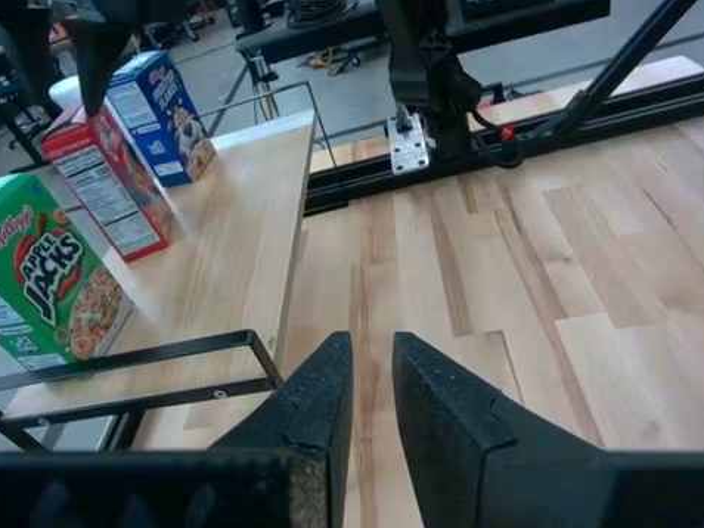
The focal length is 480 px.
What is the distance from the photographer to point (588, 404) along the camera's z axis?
0.361 m

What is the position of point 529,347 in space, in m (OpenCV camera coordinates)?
(0.150, 0.071, 0.413)

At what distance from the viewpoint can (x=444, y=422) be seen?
72mm

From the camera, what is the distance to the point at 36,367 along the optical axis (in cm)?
29.9

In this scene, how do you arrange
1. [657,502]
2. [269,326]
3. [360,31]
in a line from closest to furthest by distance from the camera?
[657,502] < [269,326] < [360,31]

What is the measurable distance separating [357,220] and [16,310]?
425 millimetres

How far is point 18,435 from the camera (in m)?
0.311

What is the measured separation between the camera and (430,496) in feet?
0.260

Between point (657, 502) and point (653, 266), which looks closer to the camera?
point (657, 502)

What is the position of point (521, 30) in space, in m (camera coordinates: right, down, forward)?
(0.318, -0.441, 0.914)

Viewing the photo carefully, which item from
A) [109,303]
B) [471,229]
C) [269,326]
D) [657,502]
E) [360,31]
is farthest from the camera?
[360,31]

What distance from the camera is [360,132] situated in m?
2.835

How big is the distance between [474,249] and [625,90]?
0.361m

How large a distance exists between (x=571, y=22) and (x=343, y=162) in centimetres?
54.0

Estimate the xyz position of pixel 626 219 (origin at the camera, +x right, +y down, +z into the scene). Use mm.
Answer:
(280, -46, 500)

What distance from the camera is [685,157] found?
54.7cm

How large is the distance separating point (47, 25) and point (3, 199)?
7.07 inches

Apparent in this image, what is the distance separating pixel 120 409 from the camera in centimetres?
29.0

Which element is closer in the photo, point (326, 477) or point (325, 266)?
point (326, 477)

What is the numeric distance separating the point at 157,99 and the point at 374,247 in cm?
28.6

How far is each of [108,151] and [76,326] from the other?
0.148 meters

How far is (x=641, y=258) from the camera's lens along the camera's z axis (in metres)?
0.454

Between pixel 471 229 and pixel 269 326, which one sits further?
pixel 471 229
